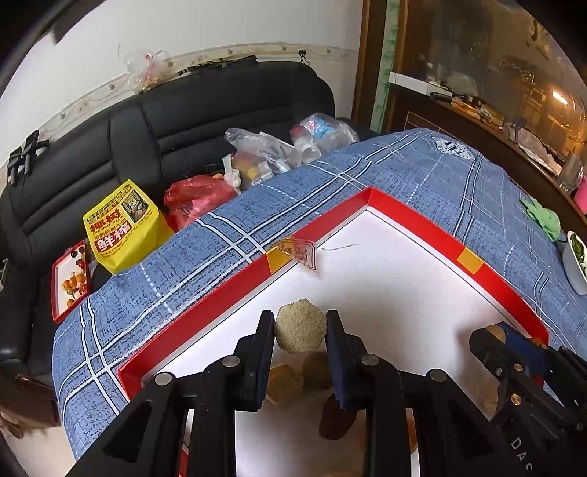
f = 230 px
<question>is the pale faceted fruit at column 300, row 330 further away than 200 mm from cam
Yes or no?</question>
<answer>no</answer>
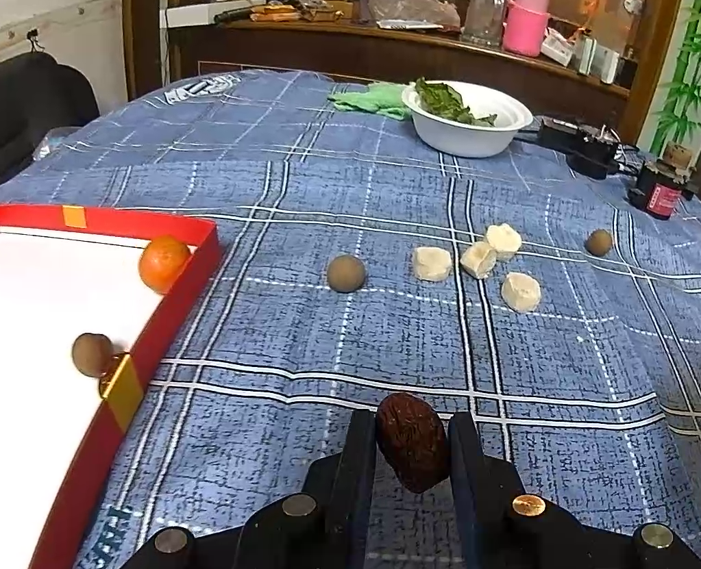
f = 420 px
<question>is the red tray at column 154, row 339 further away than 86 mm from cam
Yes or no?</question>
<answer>yes</answer>
